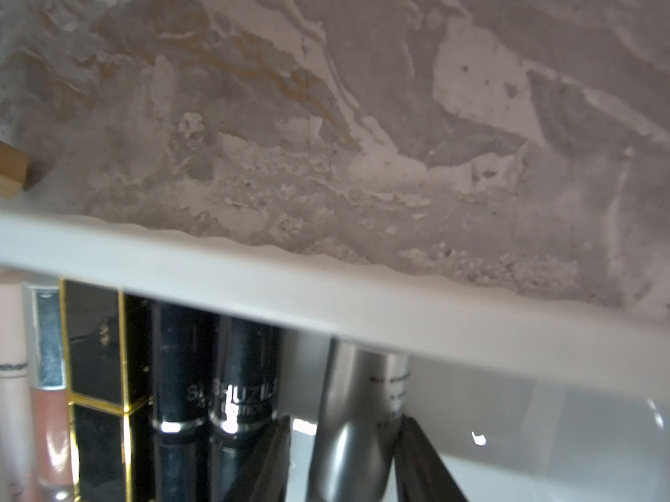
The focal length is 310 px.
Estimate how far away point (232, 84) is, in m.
0.096
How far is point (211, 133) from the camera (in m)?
0.100
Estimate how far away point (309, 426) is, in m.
0.106
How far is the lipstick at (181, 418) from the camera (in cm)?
9.0
